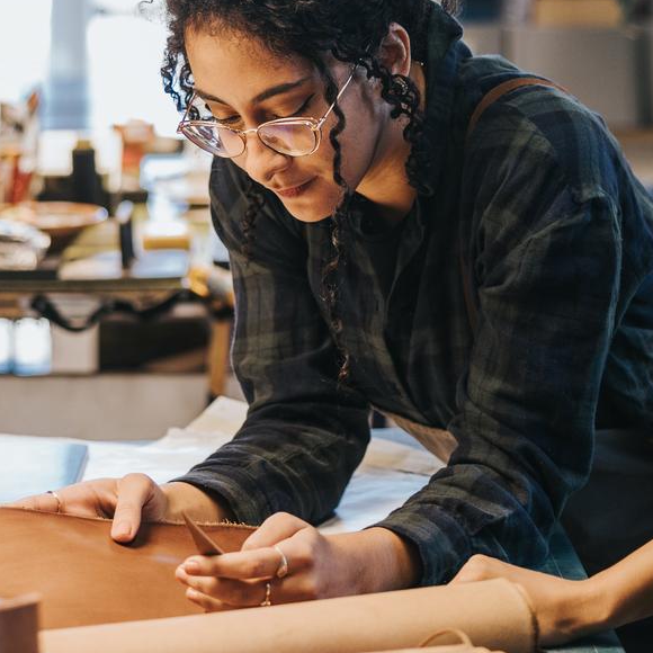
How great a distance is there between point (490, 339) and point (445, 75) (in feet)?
0.85

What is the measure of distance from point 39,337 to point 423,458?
45.8 inches

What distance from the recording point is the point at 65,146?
4.11 m

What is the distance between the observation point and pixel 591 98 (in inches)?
219

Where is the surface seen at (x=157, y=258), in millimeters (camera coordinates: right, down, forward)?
(-273, -110, 2962)

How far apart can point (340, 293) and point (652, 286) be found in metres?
0.30

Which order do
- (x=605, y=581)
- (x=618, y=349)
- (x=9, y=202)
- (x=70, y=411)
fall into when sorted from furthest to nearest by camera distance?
(x=9, y=202) → (x=70, y=411) → (x=618, y=349) → (x=605, y=581)

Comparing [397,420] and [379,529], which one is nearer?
[379,529]

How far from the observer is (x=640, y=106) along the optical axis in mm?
5615

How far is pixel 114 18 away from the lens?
725 centimetres

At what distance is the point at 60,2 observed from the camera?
281 inches

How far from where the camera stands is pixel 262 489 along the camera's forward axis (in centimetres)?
167

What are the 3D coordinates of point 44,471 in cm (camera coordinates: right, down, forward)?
(-28, 14, 182)

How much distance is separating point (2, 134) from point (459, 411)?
7.80 ft

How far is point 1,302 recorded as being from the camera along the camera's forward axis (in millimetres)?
2831

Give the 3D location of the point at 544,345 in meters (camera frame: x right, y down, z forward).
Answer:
(0.19, 0.02, 1.57)

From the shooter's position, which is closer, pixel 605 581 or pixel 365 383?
pixel 605 581

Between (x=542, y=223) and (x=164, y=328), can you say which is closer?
(x=542, y=223)

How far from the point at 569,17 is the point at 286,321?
3.95 m

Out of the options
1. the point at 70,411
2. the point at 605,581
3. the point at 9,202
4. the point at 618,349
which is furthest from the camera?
the point at 9,202

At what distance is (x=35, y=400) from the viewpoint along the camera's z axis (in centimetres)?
277

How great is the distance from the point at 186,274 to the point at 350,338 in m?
1.13

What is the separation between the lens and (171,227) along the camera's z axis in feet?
10.4
